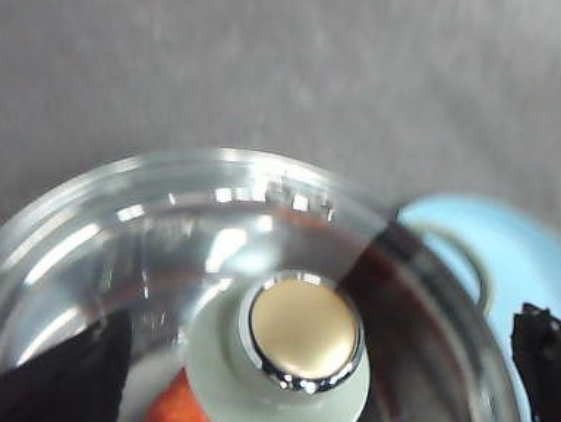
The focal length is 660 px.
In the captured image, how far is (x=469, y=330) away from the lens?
0.320 metres

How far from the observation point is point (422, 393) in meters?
0.336

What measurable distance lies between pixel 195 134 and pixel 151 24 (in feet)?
0.404

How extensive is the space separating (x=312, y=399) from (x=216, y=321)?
4.4 cm

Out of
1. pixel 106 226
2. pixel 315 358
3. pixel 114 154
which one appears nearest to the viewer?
pixel 315 358

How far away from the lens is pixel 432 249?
1.122 feet

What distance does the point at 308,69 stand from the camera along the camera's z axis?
588 millimetres

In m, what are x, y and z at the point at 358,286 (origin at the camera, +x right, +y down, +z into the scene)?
(0.041, 0.040, 0.350)

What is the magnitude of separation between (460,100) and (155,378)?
39.9 centimetres

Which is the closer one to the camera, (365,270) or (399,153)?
(365,270)

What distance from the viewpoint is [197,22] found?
58.6 cm

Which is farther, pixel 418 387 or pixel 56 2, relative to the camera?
pixel 56 2

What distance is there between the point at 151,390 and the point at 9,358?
9.2 centimetres

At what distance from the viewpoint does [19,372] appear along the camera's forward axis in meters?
0.105

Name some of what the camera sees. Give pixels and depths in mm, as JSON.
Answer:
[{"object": "knob", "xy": [302, 358], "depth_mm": 222}, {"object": "lid", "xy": [227, 327], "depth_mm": 235}]

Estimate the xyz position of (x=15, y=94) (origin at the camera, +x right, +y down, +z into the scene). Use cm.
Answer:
(-19.0, -8.4, 49.3)

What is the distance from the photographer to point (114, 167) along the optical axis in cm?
31.6

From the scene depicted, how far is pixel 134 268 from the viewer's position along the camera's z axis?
0.330 meters
